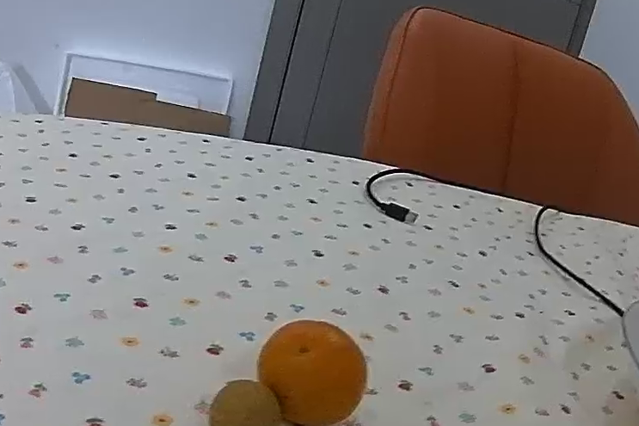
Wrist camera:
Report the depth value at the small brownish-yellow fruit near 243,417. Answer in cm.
about 22.1 cm
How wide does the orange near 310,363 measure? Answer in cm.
about 3.6 cm
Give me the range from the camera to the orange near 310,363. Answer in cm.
about 23.4 cm
